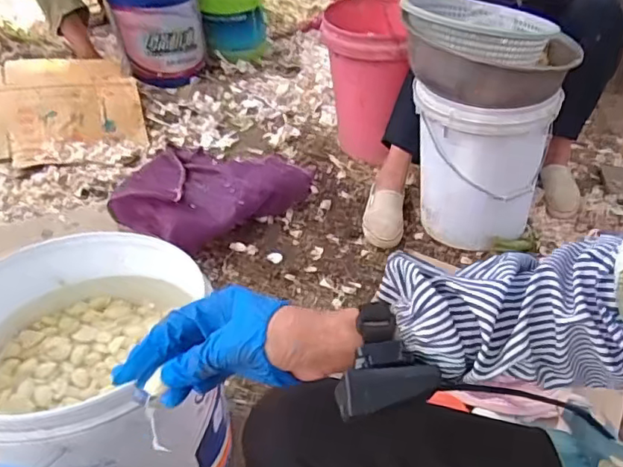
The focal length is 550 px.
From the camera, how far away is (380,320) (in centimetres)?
39.7

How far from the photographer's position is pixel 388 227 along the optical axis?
131.8 centimetres

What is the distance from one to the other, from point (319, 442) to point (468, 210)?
33.18 inches

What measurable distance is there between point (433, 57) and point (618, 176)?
2.719ft

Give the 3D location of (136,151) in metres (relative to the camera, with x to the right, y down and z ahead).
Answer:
(-0.460, -0.219, 1.704)

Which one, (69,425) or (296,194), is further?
(296,194)

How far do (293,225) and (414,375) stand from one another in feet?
3.530

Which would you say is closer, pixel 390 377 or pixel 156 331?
pixel 390 377

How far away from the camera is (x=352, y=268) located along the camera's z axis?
1.273 metres

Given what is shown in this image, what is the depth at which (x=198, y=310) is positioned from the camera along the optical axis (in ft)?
1.389

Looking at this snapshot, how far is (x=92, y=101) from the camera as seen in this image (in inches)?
71.98

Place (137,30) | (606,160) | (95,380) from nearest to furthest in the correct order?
1. (95,380)
2. (606,160)
3. (137,30)

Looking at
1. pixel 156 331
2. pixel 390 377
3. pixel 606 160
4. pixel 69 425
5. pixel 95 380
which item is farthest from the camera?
pixel 606 160

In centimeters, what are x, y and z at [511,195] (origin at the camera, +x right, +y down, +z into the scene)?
(44.8, -8.5, 117.9)

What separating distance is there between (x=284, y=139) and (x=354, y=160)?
231mm

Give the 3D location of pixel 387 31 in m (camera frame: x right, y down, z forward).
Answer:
(0.200, -0.494, 1.398)

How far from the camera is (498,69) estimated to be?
3.258 ft

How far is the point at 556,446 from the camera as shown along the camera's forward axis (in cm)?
44.5

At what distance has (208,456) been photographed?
814mm

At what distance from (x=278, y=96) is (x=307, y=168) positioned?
1.577 ft

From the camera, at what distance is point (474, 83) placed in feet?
3.379

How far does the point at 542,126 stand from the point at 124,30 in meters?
1.441
